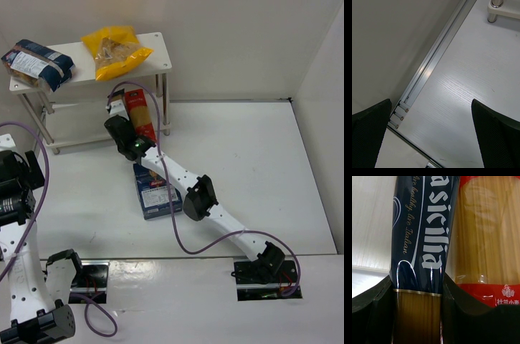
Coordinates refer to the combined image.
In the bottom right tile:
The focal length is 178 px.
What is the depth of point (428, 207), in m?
0.107
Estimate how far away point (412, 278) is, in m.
0.104
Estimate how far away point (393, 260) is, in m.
0.109
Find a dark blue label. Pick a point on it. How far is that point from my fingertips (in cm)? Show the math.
Where the fingertips would meet: at (418, 274), depth ≈ 14.9 cm
Dark blue label: at (421, 235), depth ≈ 10.5 cm
Ahead = object depth - fingertip depth = 10.5 - 14.9 = -4.4 cm
Right of the fingertips ≈ 0.4 cm
Down from the fingertips ≈ -2.9 cm
Total distance = sqrt(ahead^2 + right^2 + down^2) = sqrt((-4.4)^2 + 0.4^2 + (-2.9)^2) = 5.3 cm
